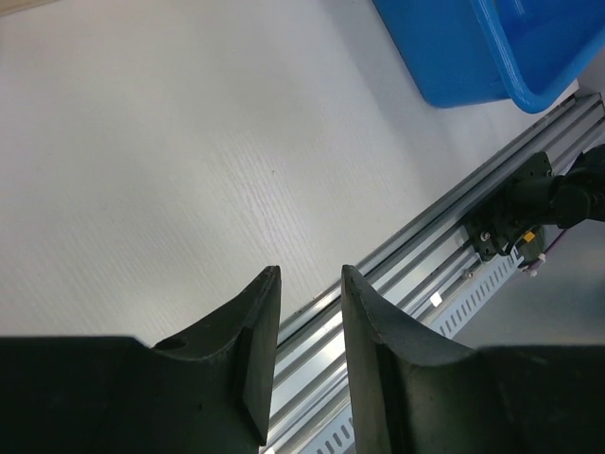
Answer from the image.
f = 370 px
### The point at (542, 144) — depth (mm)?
553mm

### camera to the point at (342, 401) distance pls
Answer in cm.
38.3cm

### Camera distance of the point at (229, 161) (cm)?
32.6cm

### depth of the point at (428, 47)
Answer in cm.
37.8cm

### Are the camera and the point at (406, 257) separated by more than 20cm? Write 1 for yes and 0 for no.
1

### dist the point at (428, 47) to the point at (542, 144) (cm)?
29.6cm

